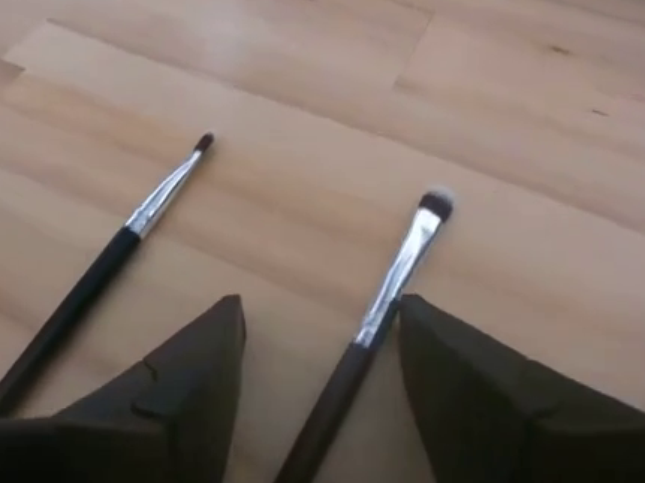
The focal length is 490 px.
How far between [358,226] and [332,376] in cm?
2.7

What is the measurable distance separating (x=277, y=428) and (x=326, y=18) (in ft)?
0.30

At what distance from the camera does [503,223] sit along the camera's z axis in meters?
0.09

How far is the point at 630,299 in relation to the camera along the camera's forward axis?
8.8 cm

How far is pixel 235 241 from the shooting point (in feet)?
0.28

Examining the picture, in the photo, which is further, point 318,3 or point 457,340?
point 318,3

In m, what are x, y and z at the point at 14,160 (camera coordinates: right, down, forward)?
(-0.061, -0.016, 0.090)

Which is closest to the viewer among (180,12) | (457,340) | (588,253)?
(457,340)

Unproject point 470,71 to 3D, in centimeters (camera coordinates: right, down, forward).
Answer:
(3.2, -3.8, 11.0)

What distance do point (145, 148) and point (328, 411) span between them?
6.0 centimetres

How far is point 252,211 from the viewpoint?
8.9 cm

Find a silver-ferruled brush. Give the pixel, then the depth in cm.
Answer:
(379, 314), 8.2 cm

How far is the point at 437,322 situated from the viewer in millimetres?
76

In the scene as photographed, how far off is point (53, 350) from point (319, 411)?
0.04m

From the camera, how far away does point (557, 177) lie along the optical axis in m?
0.10

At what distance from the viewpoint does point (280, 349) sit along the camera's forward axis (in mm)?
77

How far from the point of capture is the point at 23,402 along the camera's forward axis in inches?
2.80

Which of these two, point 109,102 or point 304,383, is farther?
point 109,102
